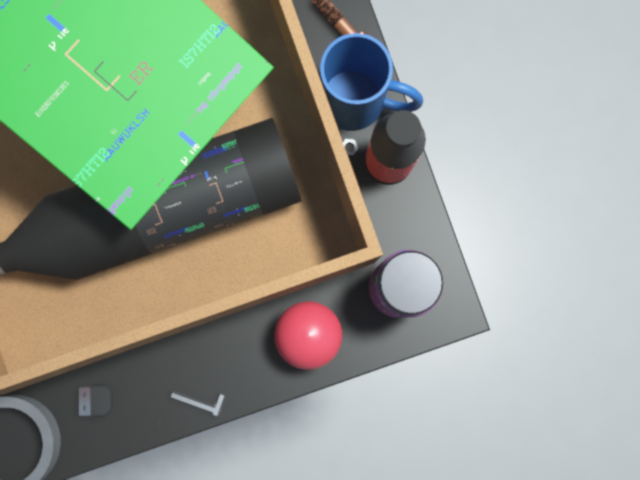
<question>Distance of the ball located at (308, 335) from camera < 39 cm?</question>
<answer>no</answer>
<question>The jar located at (406, 284) — depth? Use centimetres.</question>
<answer>around 75.1 cm</answer>
<question>camera to the hex key located at (200, 403) distance pls
Use centimetres.</question>
<answer>around 85.3 cm</answer>
